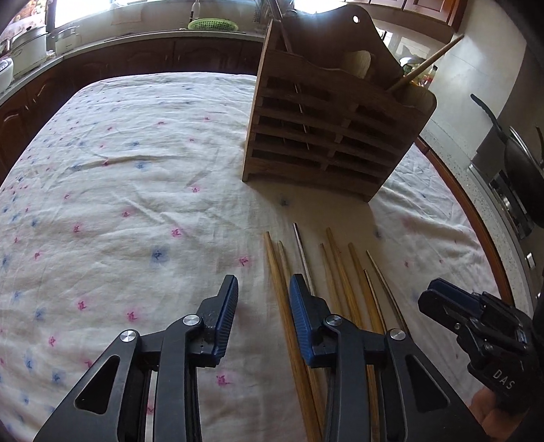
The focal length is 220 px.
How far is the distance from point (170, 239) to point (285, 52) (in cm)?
14.5

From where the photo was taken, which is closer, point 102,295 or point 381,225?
point 102,295

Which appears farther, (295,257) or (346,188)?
(346,188)

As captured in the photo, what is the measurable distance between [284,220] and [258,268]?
4.8 cm

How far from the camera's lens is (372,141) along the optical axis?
0.523 feet

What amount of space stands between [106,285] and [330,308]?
0.151 metres

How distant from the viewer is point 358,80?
11.7cm

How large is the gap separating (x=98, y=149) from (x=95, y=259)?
138 mm

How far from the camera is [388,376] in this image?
0.051 meters

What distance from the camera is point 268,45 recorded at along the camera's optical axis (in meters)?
0.100

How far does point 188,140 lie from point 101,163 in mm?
97

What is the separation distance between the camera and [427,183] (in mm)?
310

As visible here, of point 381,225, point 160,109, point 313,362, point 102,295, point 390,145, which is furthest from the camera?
point 160,109

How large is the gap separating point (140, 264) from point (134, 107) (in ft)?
0.823

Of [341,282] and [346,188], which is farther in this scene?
[346,188]

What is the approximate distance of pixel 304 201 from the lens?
0.631 feet

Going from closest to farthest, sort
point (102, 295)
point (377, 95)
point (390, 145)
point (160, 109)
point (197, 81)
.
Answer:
point (102, 295)
point (377, 95)
point (390, 145)
point (160, 109)
point (197, 81)

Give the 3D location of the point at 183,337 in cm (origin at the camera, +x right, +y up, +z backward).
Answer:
(-3.2, -4.2, -6.6)

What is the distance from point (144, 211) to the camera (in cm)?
14.4

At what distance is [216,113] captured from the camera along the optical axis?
9.97 inches

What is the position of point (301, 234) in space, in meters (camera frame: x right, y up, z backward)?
(0.024, -0.011, -0.169)

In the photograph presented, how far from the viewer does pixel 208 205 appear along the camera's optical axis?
0.163 m

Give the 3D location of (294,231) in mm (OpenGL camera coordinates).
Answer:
(18, -8, -169)
